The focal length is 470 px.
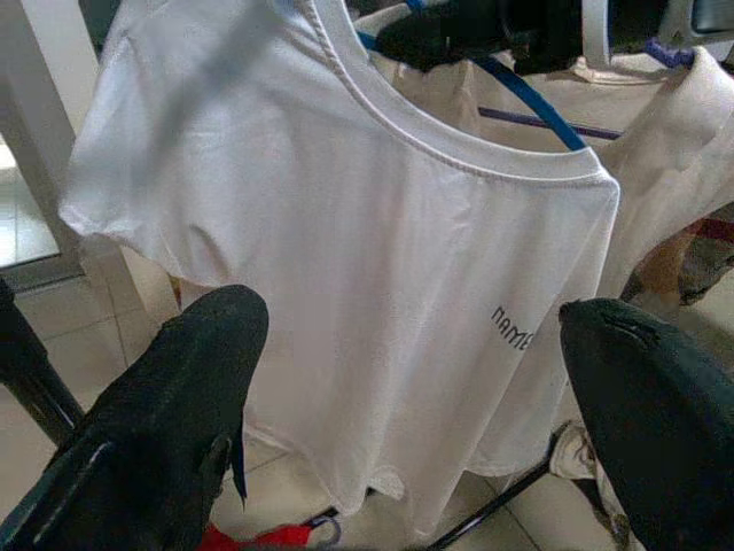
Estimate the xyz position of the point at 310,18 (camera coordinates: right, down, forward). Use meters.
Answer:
(-0.036, -0.152, 0.274)

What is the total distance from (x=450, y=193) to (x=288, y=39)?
142 mm

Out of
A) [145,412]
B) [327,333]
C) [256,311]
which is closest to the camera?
[145,412]

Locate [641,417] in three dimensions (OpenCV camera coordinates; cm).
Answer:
(4.4, 2.3, 7.4)

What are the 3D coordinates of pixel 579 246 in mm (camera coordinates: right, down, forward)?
(143, -19, 316)

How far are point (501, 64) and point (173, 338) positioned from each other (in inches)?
10.57

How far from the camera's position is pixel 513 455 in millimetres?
441

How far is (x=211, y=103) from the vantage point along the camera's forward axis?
328mm

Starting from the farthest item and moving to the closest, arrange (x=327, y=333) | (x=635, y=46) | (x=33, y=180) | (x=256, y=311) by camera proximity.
(x=33, y=180) > (x=327, y=333) > (x=635, y=46) > (x=256, y=311)

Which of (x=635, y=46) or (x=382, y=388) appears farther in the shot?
(x=382, y=388)

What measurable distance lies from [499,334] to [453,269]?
0.070m

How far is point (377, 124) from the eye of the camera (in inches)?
11.90

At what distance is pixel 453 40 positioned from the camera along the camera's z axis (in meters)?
0.259

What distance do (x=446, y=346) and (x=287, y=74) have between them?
0.247m

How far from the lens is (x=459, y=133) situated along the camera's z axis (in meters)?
0.291

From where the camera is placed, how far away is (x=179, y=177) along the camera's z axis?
0.361m

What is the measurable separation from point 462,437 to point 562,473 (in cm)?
58.6

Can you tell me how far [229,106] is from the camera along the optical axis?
1.076 ft

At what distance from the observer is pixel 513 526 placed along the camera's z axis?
833 mm

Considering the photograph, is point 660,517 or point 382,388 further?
point 382,388

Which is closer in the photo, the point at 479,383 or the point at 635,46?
the point at 635,46

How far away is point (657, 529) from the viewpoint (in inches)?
2.85

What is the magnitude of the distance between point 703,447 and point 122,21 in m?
0.387
